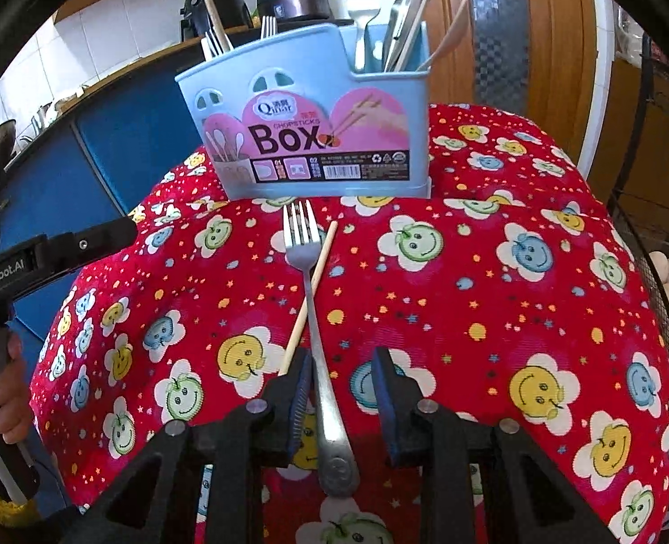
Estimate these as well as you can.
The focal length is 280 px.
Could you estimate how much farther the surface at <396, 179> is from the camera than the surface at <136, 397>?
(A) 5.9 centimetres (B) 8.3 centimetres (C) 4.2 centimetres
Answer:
(A) 5.9 centimetres
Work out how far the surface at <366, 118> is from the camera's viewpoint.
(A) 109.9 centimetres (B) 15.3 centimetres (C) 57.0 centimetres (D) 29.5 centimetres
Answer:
(B) 15.3 centimetres
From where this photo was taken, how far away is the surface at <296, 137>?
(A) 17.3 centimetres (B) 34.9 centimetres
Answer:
(A) 17.3 centimetres
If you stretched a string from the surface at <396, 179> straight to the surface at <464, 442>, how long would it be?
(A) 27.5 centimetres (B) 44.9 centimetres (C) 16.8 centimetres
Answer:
(C) 16.8 centimetres
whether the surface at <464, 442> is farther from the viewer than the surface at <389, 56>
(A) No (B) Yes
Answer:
(A) No
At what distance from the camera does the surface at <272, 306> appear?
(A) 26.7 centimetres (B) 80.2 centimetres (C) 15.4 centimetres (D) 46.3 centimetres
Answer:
(C) 15.4 centimetres
